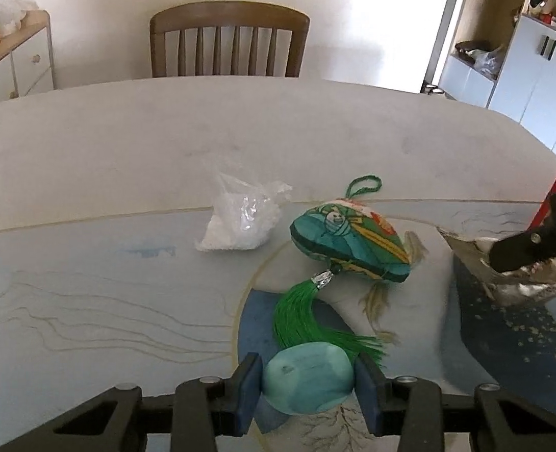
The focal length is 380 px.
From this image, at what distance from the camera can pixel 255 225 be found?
24.8 cm

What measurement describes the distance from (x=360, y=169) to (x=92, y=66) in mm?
1017

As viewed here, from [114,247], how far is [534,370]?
30.4 centimetres

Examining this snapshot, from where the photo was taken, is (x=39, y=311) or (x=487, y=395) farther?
(x=39, y=311)

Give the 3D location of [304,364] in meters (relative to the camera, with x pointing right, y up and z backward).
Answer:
(0.009, -0.046, -0.123)

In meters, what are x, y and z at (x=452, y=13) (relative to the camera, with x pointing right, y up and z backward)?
(1.307, 1.723, -2.449)

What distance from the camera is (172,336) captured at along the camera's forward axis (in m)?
0.205

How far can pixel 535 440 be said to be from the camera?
54 millimetres

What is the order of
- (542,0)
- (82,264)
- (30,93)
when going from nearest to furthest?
(82,264)
(30,93)
(542,0)

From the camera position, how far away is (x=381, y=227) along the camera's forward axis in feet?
0.785

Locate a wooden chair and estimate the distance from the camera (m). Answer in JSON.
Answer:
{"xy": [229, 41], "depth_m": 1.031}

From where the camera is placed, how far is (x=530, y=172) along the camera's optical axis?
17.04 inches

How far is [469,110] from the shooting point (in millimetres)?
559

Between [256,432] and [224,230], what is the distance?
5.08 inches

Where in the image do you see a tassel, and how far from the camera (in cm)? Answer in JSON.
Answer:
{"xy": [301, 316], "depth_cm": 21.6}

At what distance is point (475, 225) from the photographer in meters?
0.318

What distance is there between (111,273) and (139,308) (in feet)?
0.120

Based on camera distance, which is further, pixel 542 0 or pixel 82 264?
pixel 542 0

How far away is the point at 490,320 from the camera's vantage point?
9.23 inches
